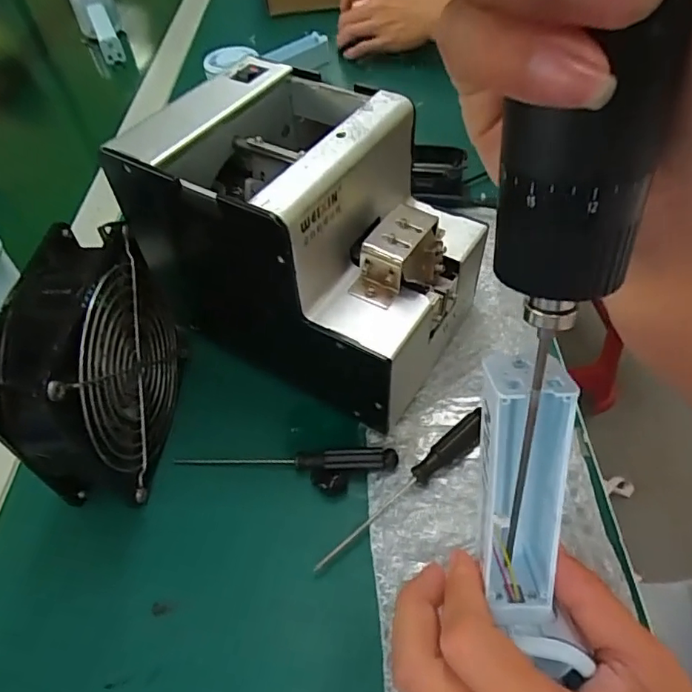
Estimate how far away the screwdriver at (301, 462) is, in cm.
31.7
